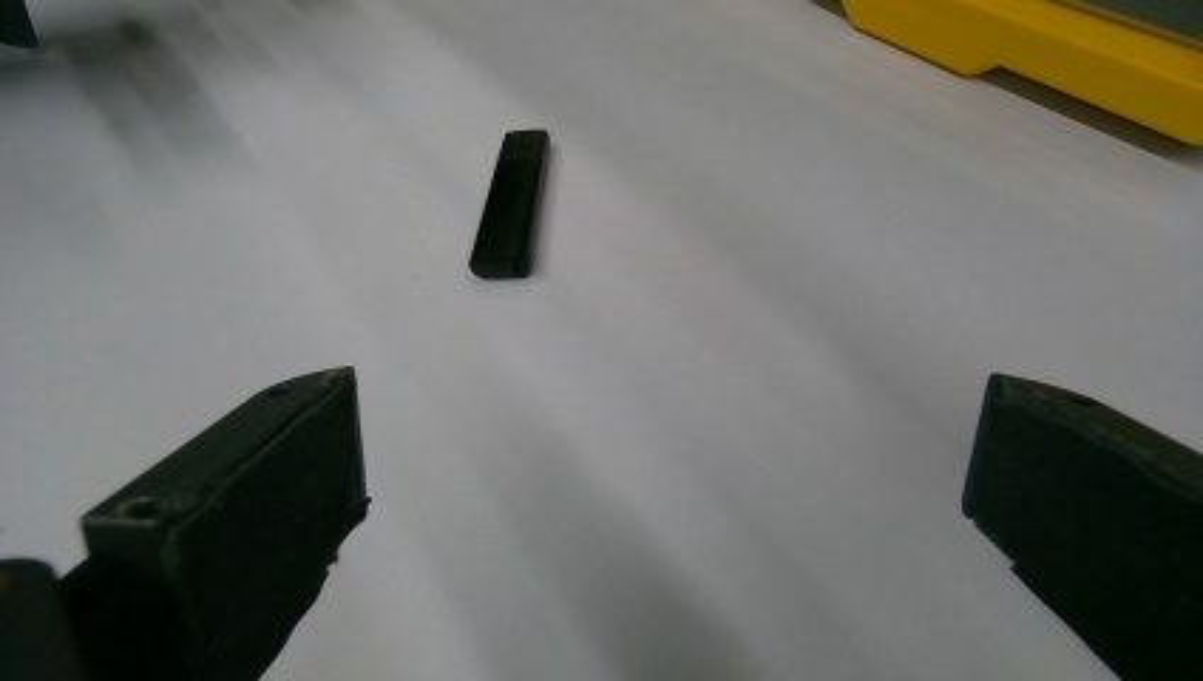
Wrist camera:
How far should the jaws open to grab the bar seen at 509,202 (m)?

0.018

